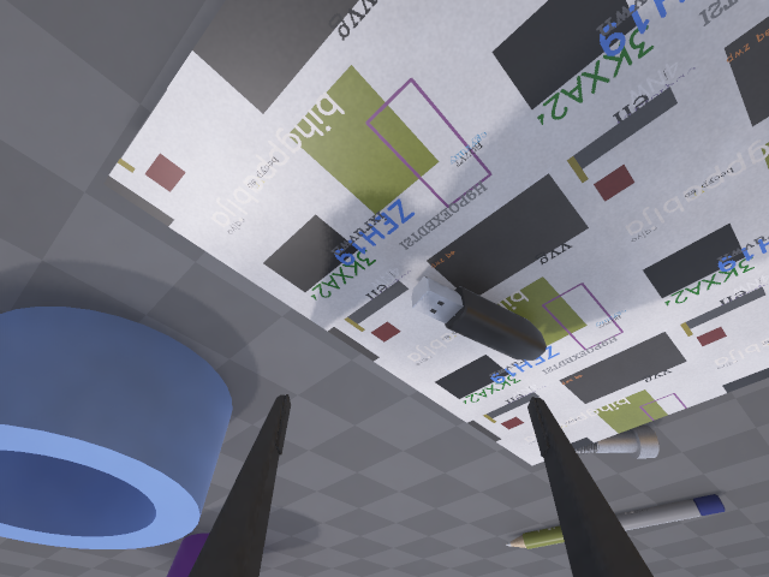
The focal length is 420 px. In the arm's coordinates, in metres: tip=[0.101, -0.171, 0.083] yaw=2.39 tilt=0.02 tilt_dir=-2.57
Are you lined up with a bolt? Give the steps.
Bolt: pixel (627, 441)
Where the gripper would land: (406, 346)
Error right in the picture: about 0.114 m
Error up in the picture: about -0.082 m
Picture right, in the arm's axes = (cos(yaw), sin(yaw)) = (cos(2.39), sin(2.39)) = (-0.731, 0.683)
Picture up, in the arm's axes = (-sin(yaw), cos(yaw)) = (-0.683, -0.731)
Move = error right * picture right + error up * picture up = 0.114 * (-0.731, 0.683) + (-0.082) * (-0.683, -0.731) = (-0.027, 0.138) m
New position = tip + move = (0.101, -0.171) + (-0.027, 0.138) = (0.074, -0.033) m
Distance to move = sqrt((-0.027)^2 + 0.138^2) = 0.141 m
Lined up (within 0.02 m)? 0.141 >= 0.02, so no
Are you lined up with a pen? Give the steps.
Pen: pixel (632, 519)
Where the gripper would land: (406, 346)
Error right in the picture: about 0.163 m
Error up in the picture: about -0.190 m
Picture right, in the arm's axes = (cos(yaw), sin(yaw)) = (cos(2.39), sin(2.39)) = (-0.731, 0.683)
Picture up, in the arm's axes = (-sin(yaw), cos(yaw)) = (-0.683, -0.731)
Move = error right * picture right + error up * picture up = 0.163 * (-0.731, 0.683) + (-0.190) * (-0.683, -0.731) = (0.011, 0.250) m
New position = tip + move = (0.101, -0.171) + (0.011, 0.250) = (0.112, 0.079) m
Distance to move = sqrt(0.011^2 + 0.250^2) = 0.250 m
Lined up (within 0.02 m)? 0.250 >= 0.02, so no
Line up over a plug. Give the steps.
Plug: pixel (478, 320)
Where the gripper would land: (406, 346)
Error right in the picture: about 0.019 m
Error up in the picture: about 0.025 m
Picture right, in the arm's axes = (cos(yaw), sin(yaw)) = (cos(2.39), sin(2.39)) = (-0.731, 0.683)
Picture up, in the arm's axes = (-sin(yaw), cos(yaw)) = (-0.683, -0.731)
Move = error right * picture right + error up * picture up = 0.019 * (-0.731, 0.683) + 0.025 * (-0.683, -0.731) = (-0.031, -0.005) m
New position = tip + move = (0.101, -0.171) + (-0.031, -0.005) = (0.070, -0.176) m
Distance to move = sqrt((-0.031)^2 + (-0.005)^2) = 0.031 m
Lined up already (within 0.02 m)? 0.031 >= 0.02, so no
